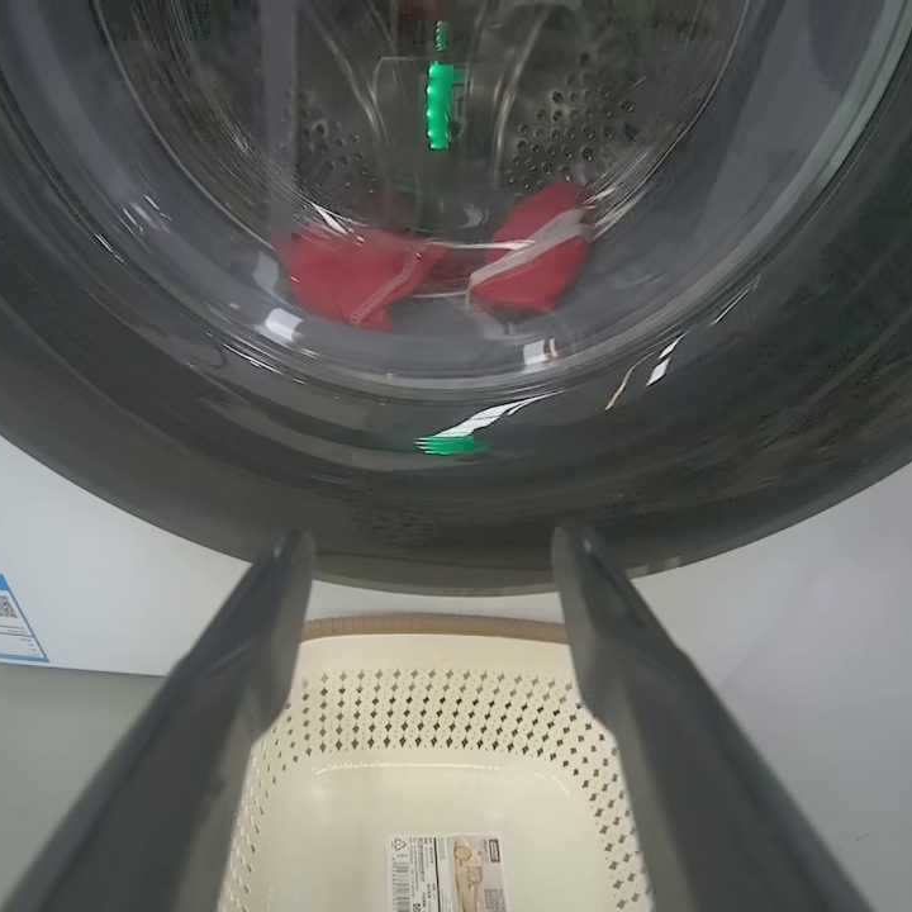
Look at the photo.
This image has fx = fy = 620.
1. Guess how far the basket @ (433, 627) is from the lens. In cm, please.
40.3 centimeters
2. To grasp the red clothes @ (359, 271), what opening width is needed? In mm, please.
66 millimeters
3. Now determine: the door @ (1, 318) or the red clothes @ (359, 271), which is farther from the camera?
the red clothes
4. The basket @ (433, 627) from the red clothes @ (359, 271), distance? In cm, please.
23.0 centimeters
